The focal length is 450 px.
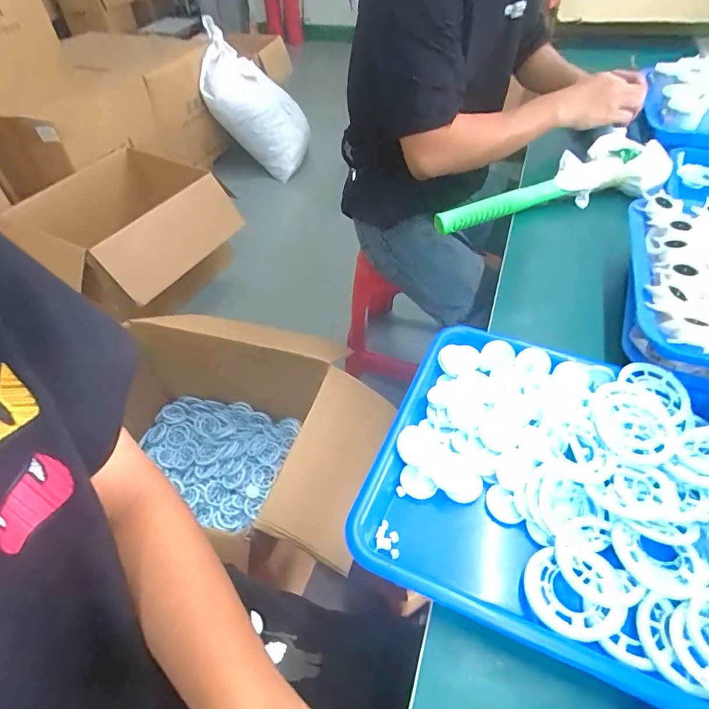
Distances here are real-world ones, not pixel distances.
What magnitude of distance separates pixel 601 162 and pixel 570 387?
1.426ft

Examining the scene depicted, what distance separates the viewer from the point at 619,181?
65.2 centimetres

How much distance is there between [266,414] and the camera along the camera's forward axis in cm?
112.4

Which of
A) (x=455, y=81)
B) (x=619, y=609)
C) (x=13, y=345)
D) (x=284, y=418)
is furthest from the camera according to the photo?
(x=284, y=418)

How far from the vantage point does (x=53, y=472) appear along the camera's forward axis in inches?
10.46

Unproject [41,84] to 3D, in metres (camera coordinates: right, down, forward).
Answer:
(-1.177, -1.015, 1.710)

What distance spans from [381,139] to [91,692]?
0.869 meters

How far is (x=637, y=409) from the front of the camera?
36.5cm

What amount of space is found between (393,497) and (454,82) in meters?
0.646

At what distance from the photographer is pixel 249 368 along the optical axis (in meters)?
1.009

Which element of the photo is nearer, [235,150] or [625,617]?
[625,617]

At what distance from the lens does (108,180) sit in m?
1.833

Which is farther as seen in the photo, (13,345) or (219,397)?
(219,397)

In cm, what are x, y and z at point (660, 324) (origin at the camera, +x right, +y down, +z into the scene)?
(25.8, -2.5, 38.4)

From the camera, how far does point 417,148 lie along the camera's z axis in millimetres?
710

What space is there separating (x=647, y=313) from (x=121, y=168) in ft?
6.483

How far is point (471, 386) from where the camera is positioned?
16.26 inches

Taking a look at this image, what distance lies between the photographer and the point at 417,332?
155.9 cm

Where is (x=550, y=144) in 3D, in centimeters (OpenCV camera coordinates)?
(32.7, -35.1, 75.9)

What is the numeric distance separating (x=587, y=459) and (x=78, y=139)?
2.107 meters

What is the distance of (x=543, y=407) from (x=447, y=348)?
0.104 metres

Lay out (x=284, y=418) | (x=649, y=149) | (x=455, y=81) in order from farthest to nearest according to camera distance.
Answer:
1. (x=284, y=418)
2. (x=455, y=81)
3. (x=649, y=149)

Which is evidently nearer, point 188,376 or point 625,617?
point 625,617
